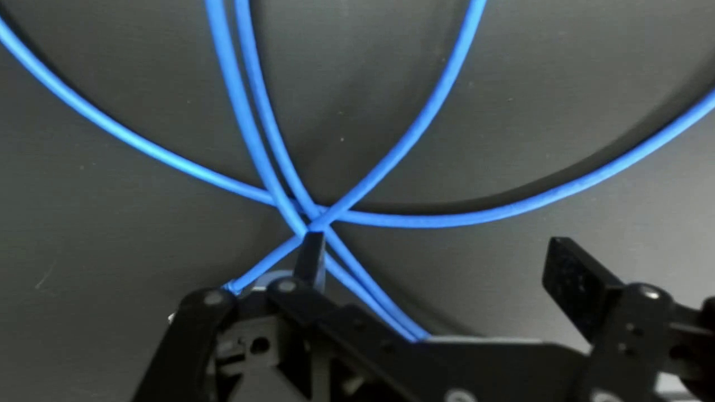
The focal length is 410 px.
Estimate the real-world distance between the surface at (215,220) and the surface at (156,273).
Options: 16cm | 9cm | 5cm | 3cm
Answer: 5cm
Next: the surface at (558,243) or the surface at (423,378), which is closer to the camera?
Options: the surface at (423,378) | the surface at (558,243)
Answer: the surface at (423,378)
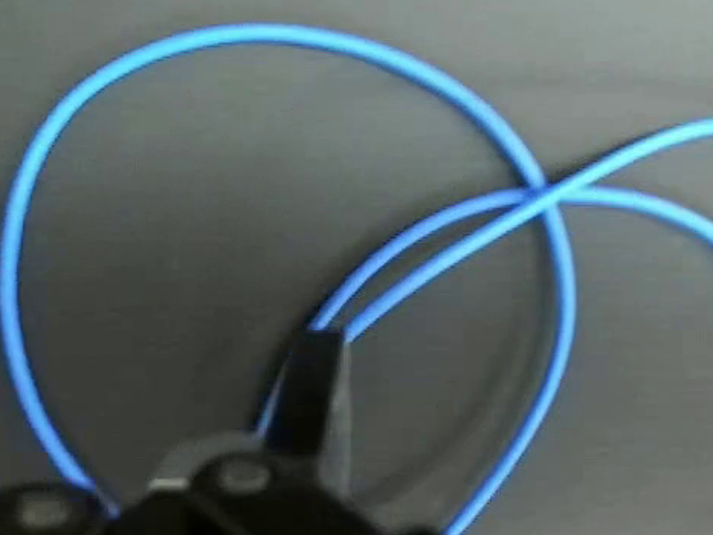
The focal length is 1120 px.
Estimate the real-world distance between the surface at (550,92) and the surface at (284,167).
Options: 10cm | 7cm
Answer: 10cm
